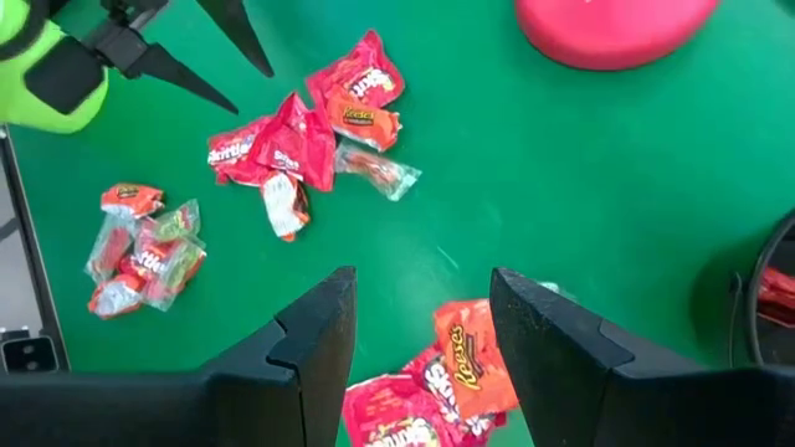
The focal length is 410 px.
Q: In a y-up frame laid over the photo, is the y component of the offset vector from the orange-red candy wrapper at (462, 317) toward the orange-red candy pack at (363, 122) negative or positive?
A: Positive
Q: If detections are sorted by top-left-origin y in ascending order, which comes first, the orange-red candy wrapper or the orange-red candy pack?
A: The orange-red candy pack
